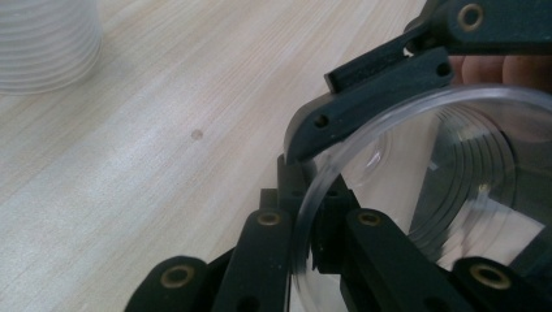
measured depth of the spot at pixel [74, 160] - 12.9 centimetres
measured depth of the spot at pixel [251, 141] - 16.9 centimetres
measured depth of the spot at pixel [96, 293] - 11.7 centimetres
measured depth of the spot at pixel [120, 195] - 13.2 centimetres
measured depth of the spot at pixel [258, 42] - 19.6 centimetres
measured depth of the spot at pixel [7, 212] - 11.4 centimetres
